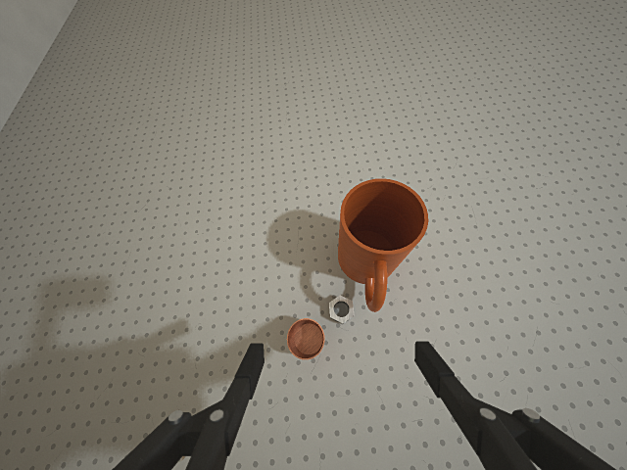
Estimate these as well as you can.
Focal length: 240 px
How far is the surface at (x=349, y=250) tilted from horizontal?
approx. 90 degrees
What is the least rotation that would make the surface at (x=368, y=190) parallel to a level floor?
approx. 90 degrees
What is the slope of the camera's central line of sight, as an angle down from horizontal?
approx. 66 degrees
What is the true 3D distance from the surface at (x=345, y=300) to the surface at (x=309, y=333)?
approx. 2.1 inches
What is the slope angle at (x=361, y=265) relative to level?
approx. 90 degrees
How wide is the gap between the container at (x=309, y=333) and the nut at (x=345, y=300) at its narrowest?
approx. 0.6 inches
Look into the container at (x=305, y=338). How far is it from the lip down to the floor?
approx. 1.2 inches
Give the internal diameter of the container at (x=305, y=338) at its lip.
approx. 1.3 inches
